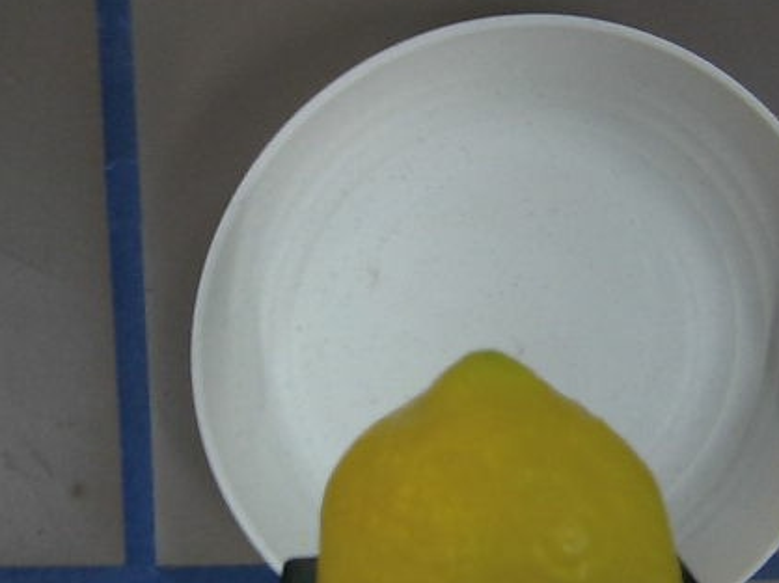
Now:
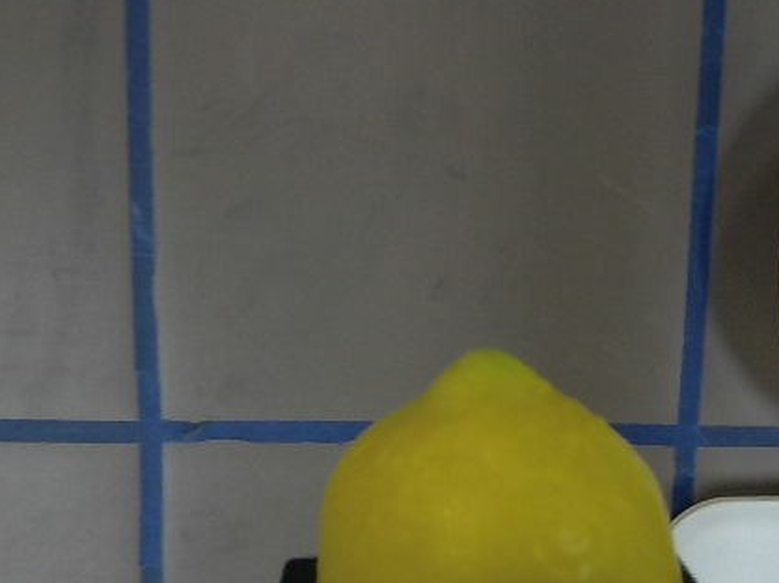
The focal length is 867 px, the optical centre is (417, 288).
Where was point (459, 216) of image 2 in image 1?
out of view
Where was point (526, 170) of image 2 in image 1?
out of view
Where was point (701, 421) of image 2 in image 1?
[159, 560]
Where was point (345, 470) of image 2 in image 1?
moved
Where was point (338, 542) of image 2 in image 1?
moved
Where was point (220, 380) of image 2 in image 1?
out of view
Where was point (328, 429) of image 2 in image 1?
out of view
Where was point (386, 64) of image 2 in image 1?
out of view
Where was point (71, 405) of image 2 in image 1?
out of view
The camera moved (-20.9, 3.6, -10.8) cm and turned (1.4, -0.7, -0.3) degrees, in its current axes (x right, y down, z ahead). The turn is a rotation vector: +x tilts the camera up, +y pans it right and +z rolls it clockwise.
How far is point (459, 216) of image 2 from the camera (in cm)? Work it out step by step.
Match in image 1: out of view, so can't triangulate
Depth by eye ~ 37.0 cm
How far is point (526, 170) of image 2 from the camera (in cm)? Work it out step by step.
Match in image 1: out of view, so can't triangulate
Depth by eye ~ 36.9 cm
